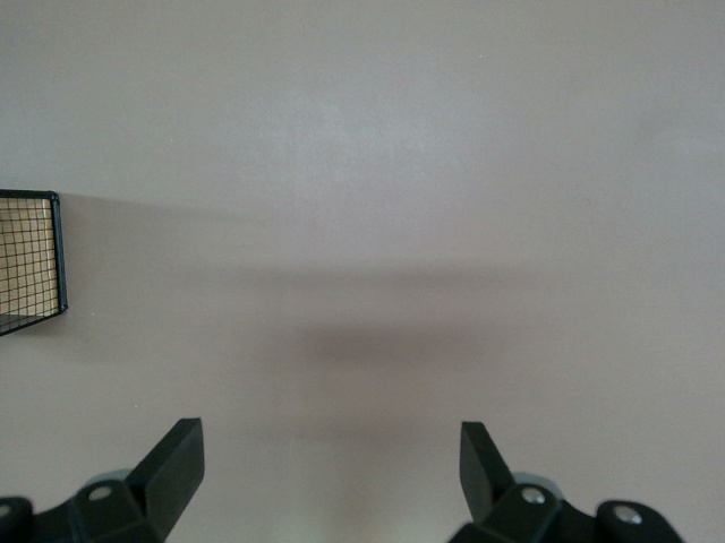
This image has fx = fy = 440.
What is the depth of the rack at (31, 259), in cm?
53.9
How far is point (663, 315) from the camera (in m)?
0.570
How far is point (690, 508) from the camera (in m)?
0.616
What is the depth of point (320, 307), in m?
0.572
